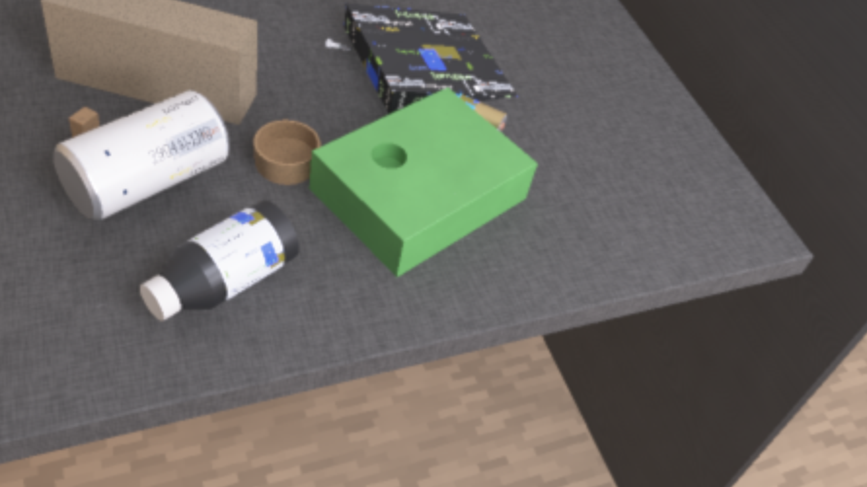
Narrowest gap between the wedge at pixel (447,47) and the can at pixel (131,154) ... 16.7 centimetres
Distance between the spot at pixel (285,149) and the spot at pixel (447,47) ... 22.7 centimetres
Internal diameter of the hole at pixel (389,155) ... 3.1 centimetres
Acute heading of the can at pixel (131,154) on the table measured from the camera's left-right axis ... 44°
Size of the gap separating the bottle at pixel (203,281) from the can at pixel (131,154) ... 6.4 centimetres
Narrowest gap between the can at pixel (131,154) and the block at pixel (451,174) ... 7.0 centimetres
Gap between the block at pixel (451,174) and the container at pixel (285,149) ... 0.8 centimetres
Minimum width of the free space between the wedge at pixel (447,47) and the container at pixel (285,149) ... 9.1 centimetres
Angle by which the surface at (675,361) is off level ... 90°
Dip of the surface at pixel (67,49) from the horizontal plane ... 90°
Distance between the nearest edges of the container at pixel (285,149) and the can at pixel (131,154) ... 2.2 centimetres
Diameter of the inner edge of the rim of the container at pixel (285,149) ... 5.2 centimetres
